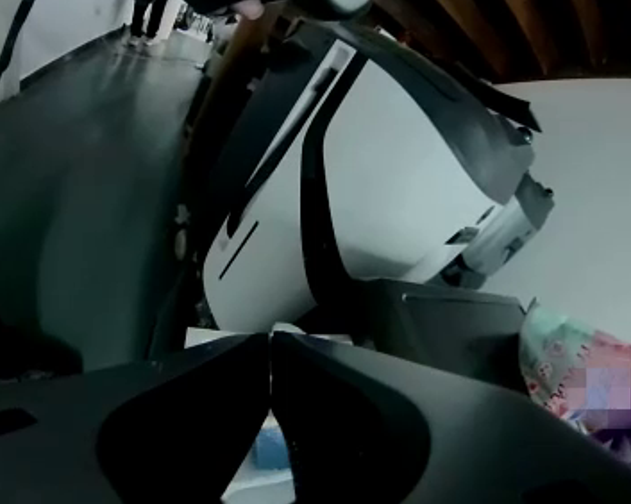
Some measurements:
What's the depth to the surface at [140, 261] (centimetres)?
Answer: 94.5
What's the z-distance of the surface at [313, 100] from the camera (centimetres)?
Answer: 50.8
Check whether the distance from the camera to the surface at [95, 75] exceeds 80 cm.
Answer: Yes.
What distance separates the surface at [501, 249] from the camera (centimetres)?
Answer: 102.3
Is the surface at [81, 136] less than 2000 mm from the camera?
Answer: Yes.
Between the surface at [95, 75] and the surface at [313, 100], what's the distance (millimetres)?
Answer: 2211
